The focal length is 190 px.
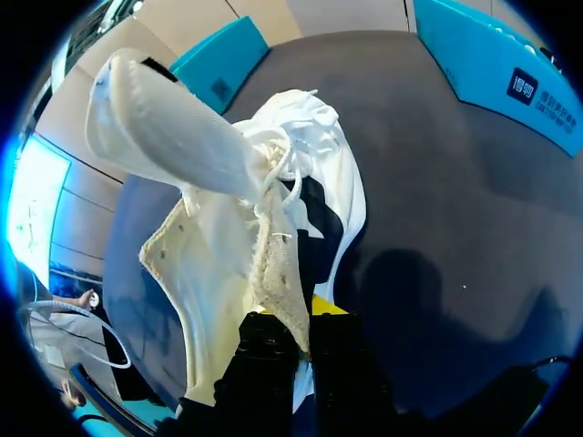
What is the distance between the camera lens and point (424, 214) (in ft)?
0.49

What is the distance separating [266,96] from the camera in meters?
0.28

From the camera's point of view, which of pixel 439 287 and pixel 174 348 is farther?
pixel 174 348

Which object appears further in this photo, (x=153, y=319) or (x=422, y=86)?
(x=153, y=319)

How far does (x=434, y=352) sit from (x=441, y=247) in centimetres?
9.8

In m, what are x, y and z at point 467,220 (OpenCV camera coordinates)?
(0.154, -0.003, 0.133)

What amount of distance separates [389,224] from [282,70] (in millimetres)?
362

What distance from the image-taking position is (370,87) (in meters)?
0.21

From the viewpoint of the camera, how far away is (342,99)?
221 millimetres

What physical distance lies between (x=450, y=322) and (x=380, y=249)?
9.9 cm

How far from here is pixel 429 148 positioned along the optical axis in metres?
0.16

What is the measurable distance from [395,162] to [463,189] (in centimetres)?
7.8

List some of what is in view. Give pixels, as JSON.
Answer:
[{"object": "tongue", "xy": [163, 127]}]

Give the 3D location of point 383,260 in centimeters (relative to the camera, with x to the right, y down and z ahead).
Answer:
(6.8, 3.2, 15.4)

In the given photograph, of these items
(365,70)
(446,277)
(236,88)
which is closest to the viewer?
(446,277)

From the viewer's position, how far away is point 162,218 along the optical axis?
286 millimetres

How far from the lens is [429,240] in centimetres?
14.3

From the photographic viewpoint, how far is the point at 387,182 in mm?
171
